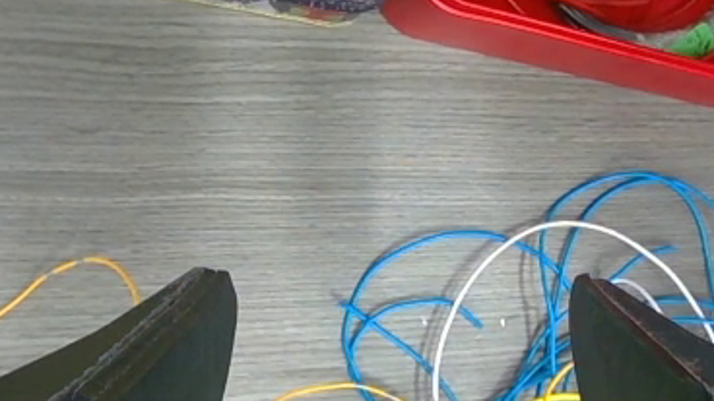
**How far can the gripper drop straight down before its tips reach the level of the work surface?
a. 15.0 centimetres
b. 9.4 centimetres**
a. 15.0 centimetres

